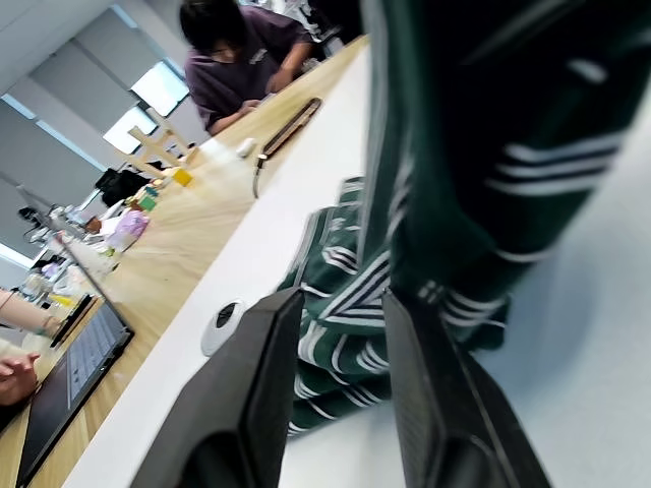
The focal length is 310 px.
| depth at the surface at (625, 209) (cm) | 13 |
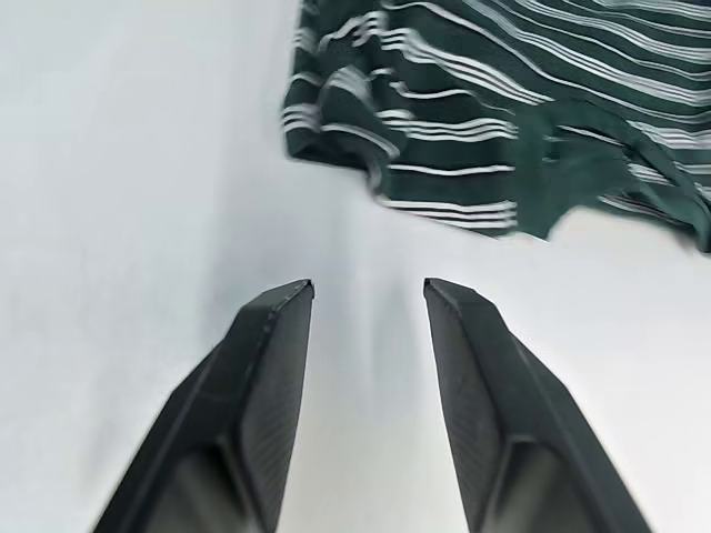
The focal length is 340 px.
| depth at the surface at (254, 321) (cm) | 7 |
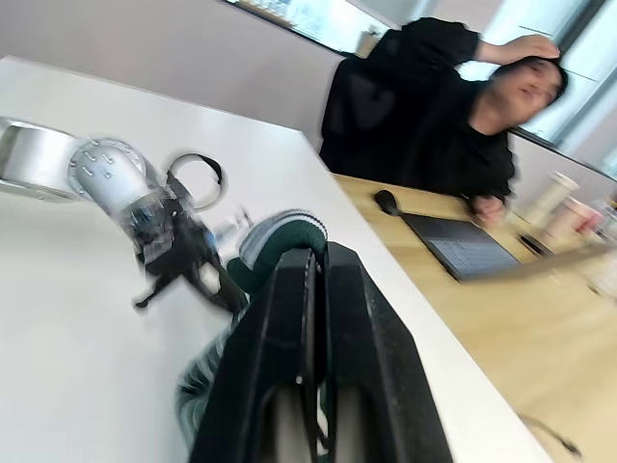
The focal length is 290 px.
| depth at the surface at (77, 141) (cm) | 26 |
